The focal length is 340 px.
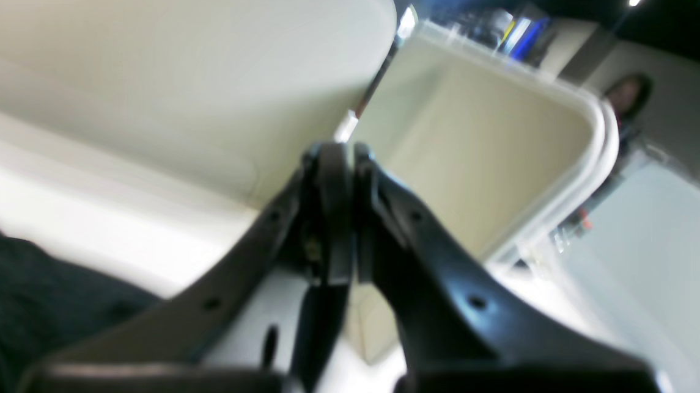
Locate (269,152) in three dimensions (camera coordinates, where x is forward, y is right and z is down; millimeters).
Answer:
(643, -154, -86)

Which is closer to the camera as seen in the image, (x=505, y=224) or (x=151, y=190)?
(x=505, y=224)

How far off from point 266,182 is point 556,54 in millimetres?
4666

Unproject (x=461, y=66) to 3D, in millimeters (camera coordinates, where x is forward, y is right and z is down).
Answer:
(518, 173, -204)

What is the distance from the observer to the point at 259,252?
0.237ft

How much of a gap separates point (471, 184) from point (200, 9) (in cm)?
48.1

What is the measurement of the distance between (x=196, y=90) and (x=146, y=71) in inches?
3.20

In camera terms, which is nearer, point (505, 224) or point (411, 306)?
point (411, 306)

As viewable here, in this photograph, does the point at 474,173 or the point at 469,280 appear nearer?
the point at 469,280

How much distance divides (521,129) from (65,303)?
0.573 meters

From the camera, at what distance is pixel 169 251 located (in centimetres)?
52.1

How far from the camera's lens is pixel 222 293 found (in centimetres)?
6.1

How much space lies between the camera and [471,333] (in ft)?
0.174

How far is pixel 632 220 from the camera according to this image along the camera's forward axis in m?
1.192

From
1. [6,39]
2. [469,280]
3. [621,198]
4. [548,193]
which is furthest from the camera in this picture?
[621,198]

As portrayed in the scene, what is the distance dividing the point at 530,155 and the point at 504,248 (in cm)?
11.2

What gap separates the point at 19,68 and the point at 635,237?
5.609ft

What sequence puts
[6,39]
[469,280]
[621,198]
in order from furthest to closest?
[621,198], [6,39], [469,280]

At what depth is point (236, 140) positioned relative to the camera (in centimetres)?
62.5

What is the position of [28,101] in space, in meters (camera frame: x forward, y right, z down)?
(0.558, -0.548, -0.162)

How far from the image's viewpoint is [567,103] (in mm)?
367

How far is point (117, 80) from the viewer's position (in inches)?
21.71

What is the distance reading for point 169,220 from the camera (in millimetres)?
571
